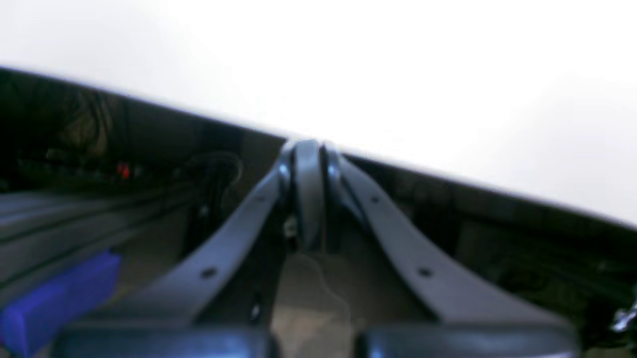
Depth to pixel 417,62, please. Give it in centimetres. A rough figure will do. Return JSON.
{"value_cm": 17}

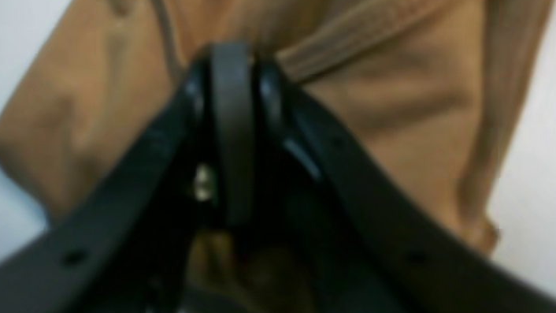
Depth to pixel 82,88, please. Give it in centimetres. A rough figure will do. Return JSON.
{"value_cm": 14}

